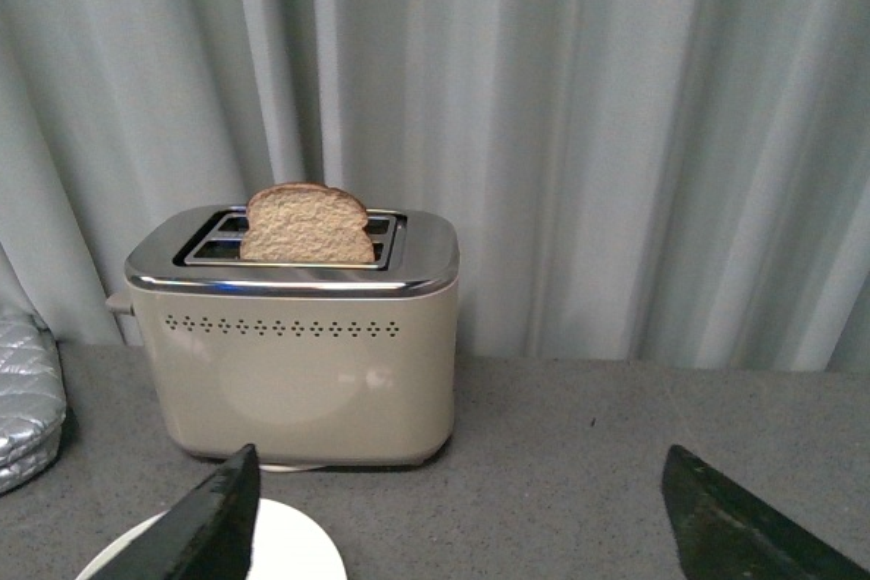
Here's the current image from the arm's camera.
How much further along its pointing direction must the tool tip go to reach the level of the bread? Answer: Close to 34.2 cm.
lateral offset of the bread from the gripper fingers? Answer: Probably 7.9 cm left.
